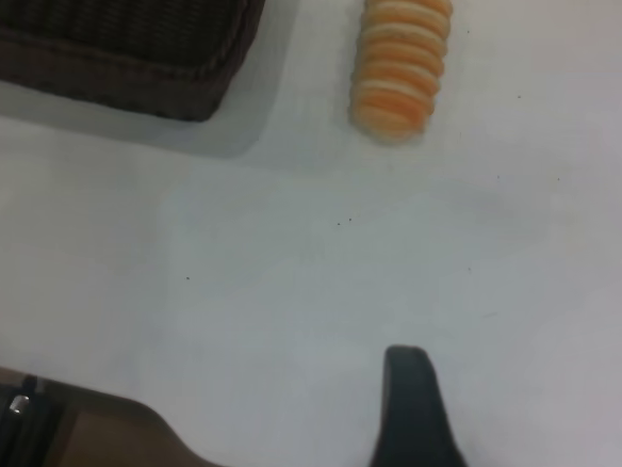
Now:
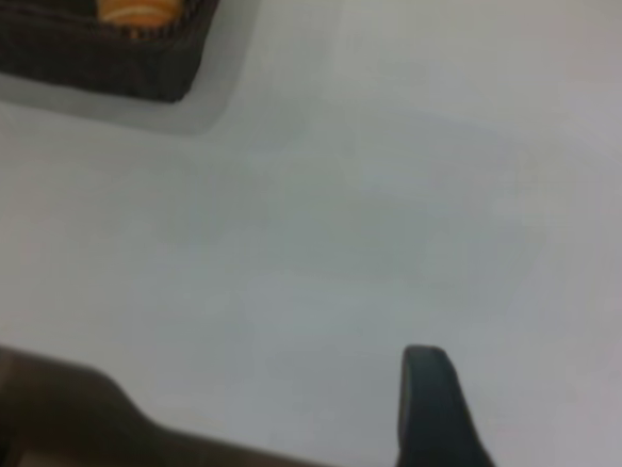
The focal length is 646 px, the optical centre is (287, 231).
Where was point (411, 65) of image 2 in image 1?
[452, 75]
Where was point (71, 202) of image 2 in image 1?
[104, 230]
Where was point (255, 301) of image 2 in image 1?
[288, 334]
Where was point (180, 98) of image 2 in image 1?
[208, 117]
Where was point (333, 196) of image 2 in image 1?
[368, 222]
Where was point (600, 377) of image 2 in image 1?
out of view
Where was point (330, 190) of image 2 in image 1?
[365, 215]
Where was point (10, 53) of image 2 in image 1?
[37, 77]
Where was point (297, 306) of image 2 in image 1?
[331, 340]
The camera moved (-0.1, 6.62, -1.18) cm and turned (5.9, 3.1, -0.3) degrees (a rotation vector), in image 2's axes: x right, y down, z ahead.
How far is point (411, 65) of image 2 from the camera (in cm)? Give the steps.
Same point in image 1: (452, 75)
Lens distortion: small
Without the rotation = (452, 75) rotated by (-5.9, -3.1, 0.3) degrees = (413, 146)
Shift in y = 146 − 65 = 81 px
Pixels from centre = 146 − 231 = -85 px
Depth = (focal length × move down − pixels from centre × move ahead) / shift = (646 × 6.62 − (-85) × (-1.18)) / 81 = (4276.52 − 100.3) / 81 = 4176.22 / 81 = 51.6 cm
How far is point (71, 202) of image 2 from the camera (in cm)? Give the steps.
Same point in image 1: (104, 230)
Lens distortion: small
Without the rotation = (104, 230) rotated by (-5.9, -3.1, 0.3) degrees = (64, 296)
Shift in y = 296 − 202 = 94 px
Pixels from centre = 296 − 231 = 65 px
Depth = (focal length × move down − pixels from centre × move ahead) / shift = (646 × 6.62 − 65 × (-1.18)) / 94 = (4276.52 − (-76.7)) / 94 = 4353.22 / 94 = 46.3 cm
